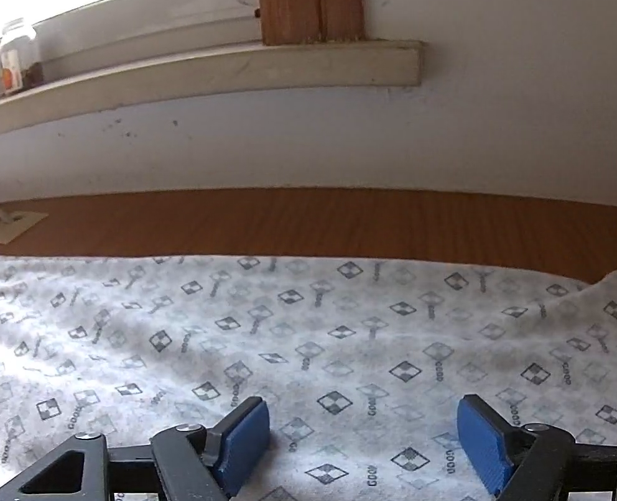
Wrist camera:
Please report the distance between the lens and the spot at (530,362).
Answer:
approx. 17.0 centimeters
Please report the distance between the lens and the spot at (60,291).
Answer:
approx. 24.9 centimeters
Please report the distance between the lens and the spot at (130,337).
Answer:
approx. 21.0 centimeters
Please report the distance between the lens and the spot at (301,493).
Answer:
approx. 12.9 centimeters
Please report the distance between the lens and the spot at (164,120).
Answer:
approx. 36.7 centimeters
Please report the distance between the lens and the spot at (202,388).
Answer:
approx. 17.9 centimeters
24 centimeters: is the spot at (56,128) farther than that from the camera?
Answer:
yep
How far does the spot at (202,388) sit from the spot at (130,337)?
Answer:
approx. 5.5 centimeters
